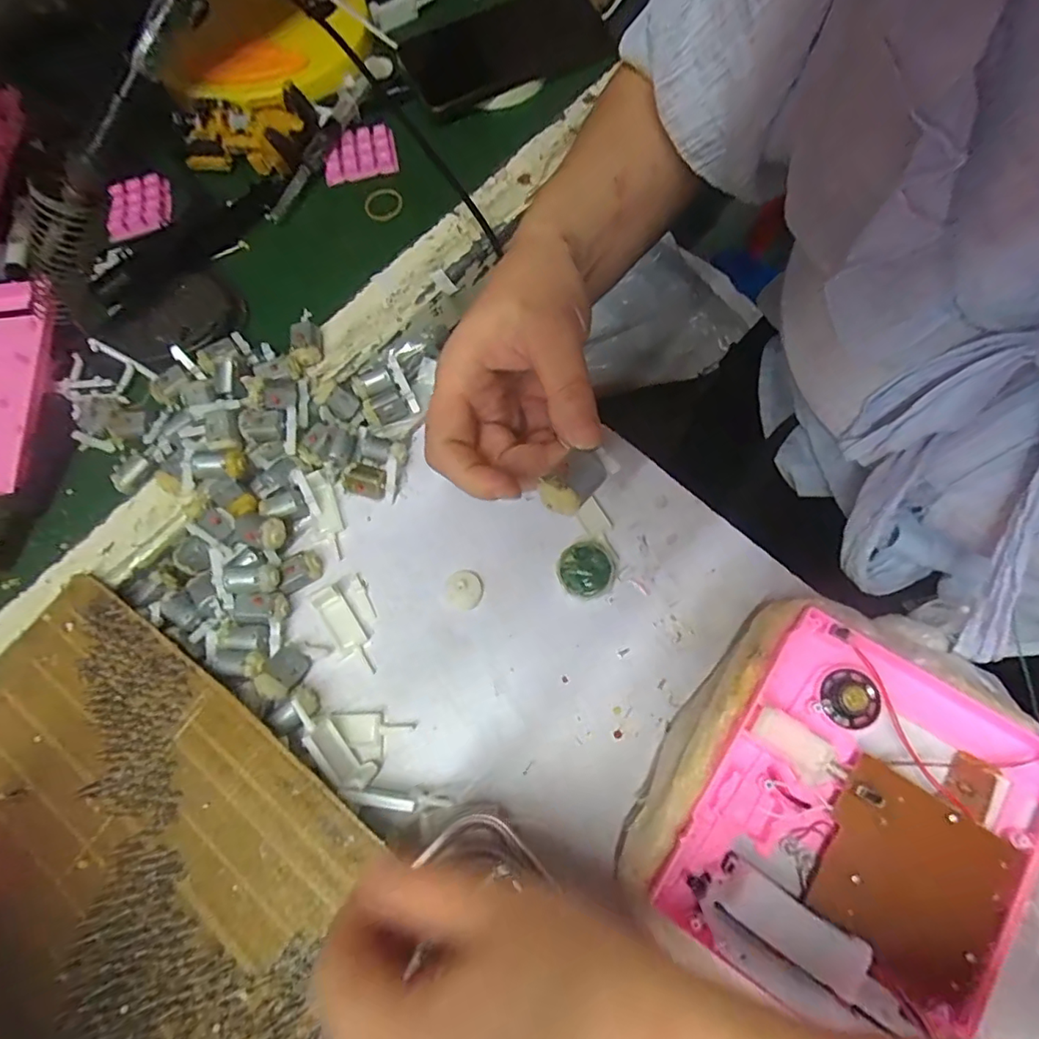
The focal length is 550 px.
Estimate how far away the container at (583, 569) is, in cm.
33.2
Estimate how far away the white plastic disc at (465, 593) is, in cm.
33.9
